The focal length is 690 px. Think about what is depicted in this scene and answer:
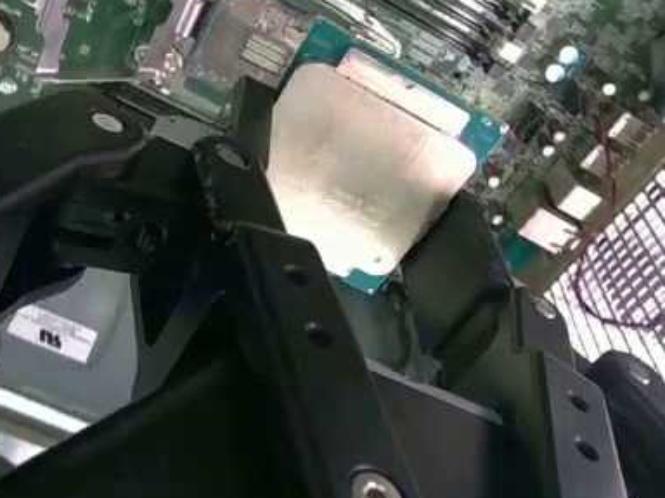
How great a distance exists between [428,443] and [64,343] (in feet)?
0.658

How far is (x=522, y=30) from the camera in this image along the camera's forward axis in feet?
0.894

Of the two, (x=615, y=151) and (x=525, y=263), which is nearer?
(x=615, y=151)

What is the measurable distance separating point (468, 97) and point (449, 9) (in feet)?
0.141

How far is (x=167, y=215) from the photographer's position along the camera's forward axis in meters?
0.105

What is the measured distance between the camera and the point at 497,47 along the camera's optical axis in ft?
0.922

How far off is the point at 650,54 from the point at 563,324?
22.2cm

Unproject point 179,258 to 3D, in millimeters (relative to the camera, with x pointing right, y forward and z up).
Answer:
(-24, 105, -1)

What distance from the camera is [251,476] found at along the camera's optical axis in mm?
70

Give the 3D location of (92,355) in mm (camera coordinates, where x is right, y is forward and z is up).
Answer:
(-89, 254, -39)

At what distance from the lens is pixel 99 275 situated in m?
0.285

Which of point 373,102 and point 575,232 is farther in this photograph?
point 575,232

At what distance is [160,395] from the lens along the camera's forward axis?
74 mm

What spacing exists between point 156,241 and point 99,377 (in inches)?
6.33

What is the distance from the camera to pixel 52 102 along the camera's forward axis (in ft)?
0.330

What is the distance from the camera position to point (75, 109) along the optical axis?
102 mm

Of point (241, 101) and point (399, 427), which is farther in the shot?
point (241, 101)

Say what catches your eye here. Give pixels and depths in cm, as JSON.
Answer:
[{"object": "cpu", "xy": [362, 163], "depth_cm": 14.3}]
